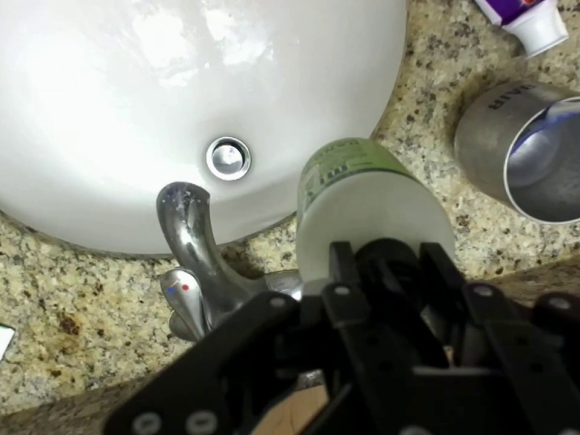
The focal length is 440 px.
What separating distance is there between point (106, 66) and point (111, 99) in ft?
0.086

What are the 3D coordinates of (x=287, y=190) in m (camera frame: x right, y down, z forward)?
(-0.002, -0.024, 0.395)

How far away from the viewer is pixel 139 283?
1.388 ft

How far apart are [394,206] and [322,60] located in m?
0.222

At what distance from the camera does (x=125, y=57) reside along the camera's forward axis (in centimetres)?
35.7

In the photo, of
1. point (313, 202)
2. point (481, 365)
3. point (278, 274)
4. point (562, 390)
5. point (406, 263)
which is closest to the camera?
point (562, 390)

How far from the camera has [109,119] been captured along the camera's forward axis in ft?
1.238

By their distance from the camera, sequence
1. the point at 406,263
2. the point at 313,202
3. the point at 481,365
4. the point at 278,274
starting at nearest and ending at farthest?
the point at 481,365 → the point at 406,263 → the point at 313,202 → the point at 278,274

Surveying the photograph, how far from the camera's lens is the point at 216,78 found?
0.361 metres

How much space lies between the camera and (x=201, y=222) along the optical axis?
0.328 metres

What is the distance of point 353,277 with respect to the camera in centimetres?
13.7

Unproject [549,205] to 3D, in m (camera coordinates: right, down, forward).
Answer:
(0.174, -0.008, 0.289)

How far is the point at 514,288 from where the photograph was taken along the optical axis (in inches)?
15.21

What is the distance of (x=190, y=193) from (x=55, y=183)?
0.151m

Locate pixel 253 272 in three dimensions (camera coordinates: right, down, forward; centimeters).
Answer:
(-3.4, 5.1, 41.5)

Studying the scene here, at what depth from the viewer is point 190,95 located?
36.7cm

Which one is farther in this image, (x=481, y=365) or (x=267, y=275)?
(x=267, y=275)

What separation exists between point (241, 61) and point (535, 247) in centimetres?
30.4

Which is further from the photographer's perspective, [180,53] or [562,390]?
[180,53]

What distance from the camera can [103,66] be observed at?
361mm

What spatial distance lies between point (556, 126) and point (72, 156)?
15.18 inches

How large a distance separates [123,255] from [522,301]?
357mm

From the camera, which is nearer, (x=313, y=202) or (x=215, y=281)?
(x=313, y=202)
